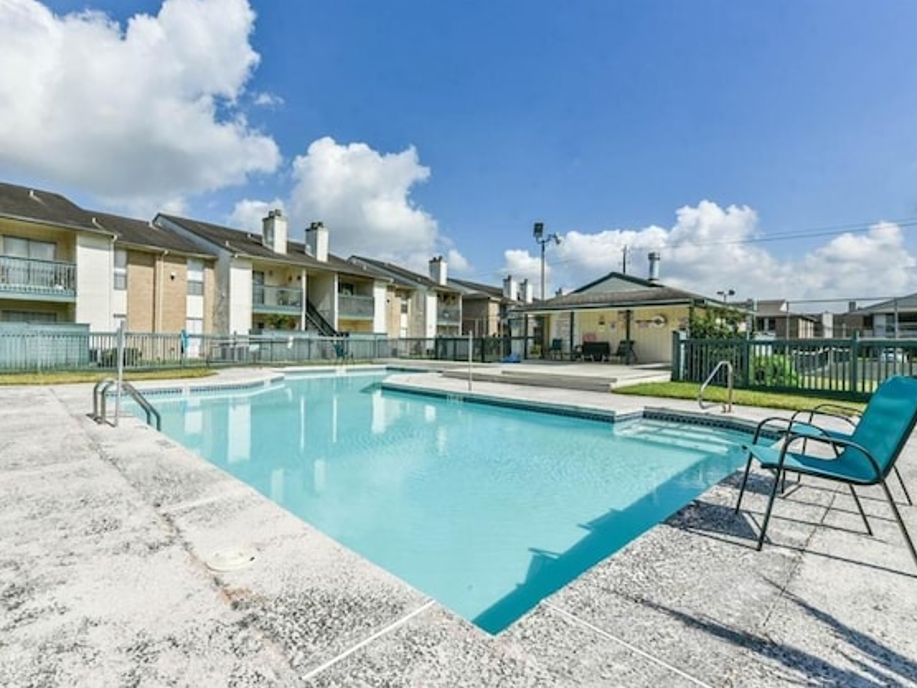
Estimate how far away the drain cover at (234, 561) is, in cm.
280.3
